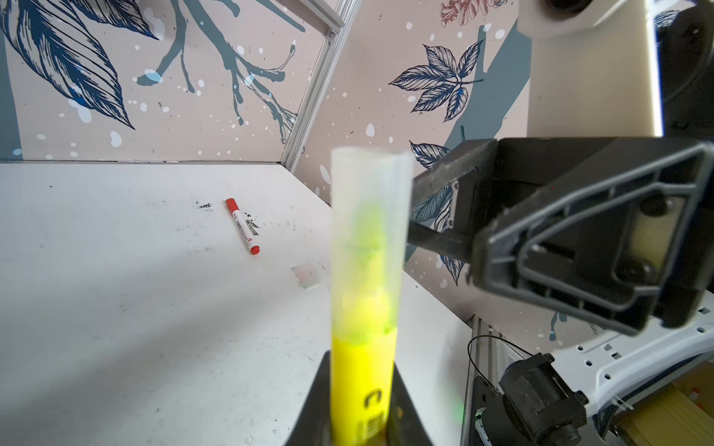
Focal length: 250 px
the white-barrelled marker near (243, 226) observed depth (inches): 18.7
depth to the point at (65, 397) (inches): 8.4
the yellow felt-tip near (363, 378)–the loose cap near (232, 204) distance (inches): 20.5
the white-barrelled marker near (243, 226) ↔ the point at (443, 44) distance (inches): 23.2
the yellow felt-tip near (363, 378) depth (inches): 2.2
